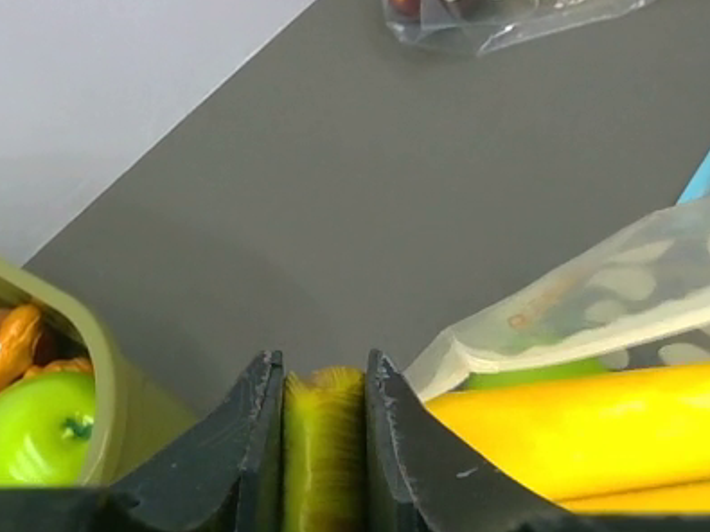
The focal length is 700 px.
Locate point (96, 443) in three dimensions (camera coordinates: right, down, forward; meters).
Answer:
(-0.107, 0.073, 0.282)

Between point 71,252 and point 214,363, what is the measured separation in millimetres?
184

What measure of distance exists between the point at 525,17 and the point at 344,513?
50.5 centimetres

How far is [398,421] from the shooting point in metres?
0.103

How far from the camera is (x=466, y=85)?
1.745 feet

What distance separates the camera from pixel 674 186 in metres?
0.444

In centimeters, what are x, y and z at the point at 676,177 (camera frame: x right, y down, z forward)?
(20.0, -5.5, 44.7)

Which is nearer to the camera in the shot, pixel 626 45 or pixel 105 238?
pixel 626 45

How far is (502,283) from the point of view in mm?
448

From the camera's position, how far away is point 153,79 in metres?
0.571

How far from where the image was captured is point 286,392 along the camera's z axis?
122mm

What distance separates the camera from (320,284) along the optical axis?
487 millimetres

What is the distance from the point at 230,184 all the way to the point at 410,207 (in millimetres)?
153

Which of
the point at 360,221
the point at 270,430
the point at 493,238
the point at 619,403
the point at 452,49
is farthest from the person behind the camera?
the point at 452,49

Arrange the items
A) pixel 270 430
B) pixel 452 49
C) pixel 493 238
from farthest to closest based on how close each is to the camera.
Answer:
pixel 452 49
pixel 493 238
pixel 270 430

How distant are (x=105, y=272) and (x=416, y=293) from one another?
0.840 ft

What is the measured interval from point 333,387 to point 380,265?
361mm

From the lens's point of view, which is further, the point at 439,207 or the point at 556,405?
the point at 439,207

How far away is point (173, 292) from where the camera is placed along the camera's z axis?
20.58 inches

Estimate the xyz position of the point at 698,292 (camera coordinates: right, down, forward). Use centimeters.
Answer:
(8.8, 0.7, 18.3)

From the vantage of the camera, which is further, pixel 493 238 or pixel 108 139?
pixel 108 139

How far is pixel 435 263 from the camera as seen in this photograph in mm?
469

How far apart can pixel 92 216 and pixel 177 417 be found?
0.271 metres
